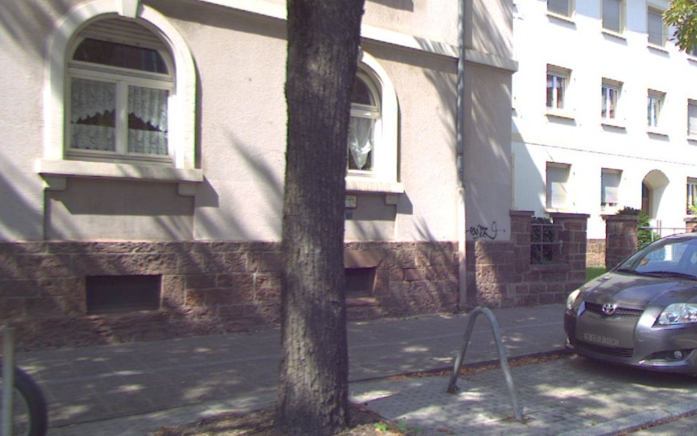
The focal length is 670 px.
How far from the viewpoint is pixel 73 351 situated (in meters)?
7.34

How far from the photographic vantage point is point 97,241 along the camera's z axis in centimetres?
790

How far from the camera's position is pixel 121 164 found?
8.04 m

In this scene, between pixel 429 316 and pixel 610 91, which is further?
pixel 610 91

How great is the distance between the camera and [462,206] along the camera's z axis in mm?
10517

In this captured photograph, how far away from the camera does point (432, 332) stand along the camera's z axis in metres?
8.38

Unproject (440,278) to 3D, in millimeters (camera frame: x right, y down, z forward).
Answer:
(1462, 911, 10357)

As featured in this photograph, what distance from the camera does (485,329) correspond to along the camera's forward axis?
28.2ft

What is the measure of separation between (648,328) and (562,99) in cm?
1644

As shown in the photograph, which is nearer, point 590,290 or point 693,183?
point 590,290

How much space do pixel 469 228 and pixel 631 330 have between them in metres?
4.66

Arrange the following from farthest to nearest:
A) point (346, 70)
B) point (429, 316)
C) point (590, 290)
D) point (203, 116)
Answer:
1. point (429, 316)
2. point (203, 116)
3. point (590, 290)
4. point (346, 70)

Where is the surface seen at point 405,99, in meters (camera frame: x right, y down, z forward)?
(0.89, -1.73, 10.12)

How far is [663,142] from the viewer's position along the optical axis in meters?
23.3

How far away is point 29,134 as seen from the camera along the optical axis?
764 centimetres

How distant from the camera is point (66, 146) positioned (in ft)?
25.6

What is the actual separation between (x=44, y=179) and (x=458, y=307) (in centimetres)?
598

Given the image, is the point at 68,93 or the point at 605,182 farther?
the point at 605,182

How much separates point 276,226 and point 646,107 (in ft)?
60.5

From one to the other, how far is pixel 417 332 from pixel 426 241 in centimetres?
217

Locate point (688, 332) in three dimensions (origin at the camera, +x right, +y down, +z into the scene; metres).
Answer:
(3.24, 1.05, 5.96)

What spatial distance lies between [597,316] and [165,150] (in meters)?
5.44

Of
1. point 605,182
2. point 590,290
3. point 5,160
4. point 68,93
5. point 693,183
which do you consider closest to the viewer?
point 590,290
